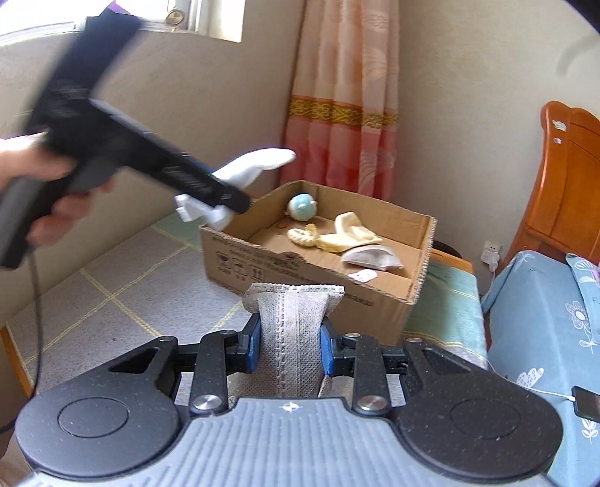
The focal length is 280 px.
Measured across, the blue-and-white round toy comes to 0.050 metres.
The camera is separated from the cardboard box by 0.294 metres.
The distance between the lens and the blue-and-white round toy is 0.460 metres.
